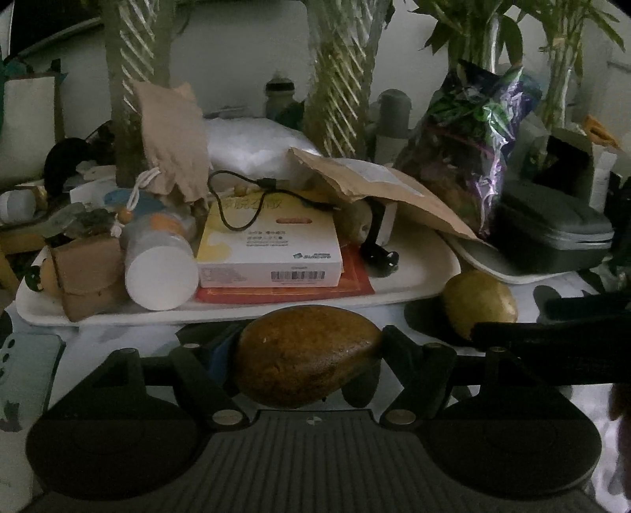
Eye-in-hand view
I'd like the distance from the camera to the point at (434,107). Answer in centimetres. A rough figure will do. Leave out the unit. 29
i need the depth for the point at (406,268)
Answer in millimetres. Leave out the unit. 258
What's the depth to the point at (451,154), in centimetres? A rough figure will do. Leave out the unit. 27
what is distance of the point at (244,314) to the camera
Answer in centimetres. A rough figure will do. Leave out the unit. 19
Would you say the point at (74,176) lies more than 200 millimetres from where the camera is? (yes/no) yes
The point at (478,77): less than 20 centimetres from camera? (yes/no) no
